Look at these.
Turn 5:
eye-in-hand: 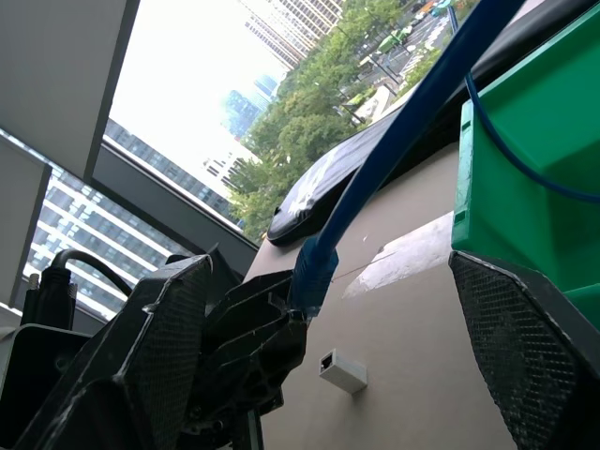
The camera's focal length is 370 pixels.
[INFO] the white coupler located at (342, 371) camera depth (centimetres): 30.7
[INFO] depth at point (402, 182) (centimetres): 48.2
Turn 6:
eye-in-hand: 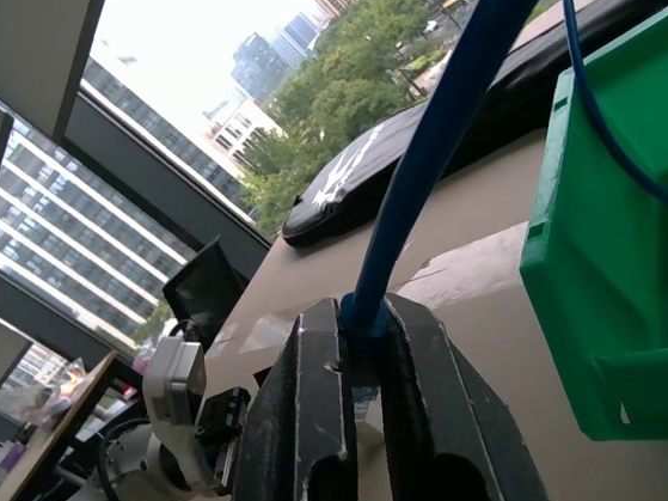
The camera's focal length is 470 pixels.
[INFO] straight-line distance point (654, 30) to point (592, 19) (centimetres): 20.3
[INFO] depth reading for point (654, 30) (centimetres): 24.4
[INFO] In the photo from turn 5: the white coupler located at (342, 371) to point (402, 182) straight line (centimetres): 27.0
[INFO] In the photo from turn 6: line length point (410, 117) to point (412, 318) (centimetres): 60.7
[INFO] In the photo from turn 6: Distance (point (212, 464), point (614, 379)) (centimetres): 26.1
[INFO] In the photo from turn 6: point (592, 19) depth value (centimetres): 41.6
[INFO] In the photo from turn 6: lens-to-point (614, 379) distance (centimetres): 16.3
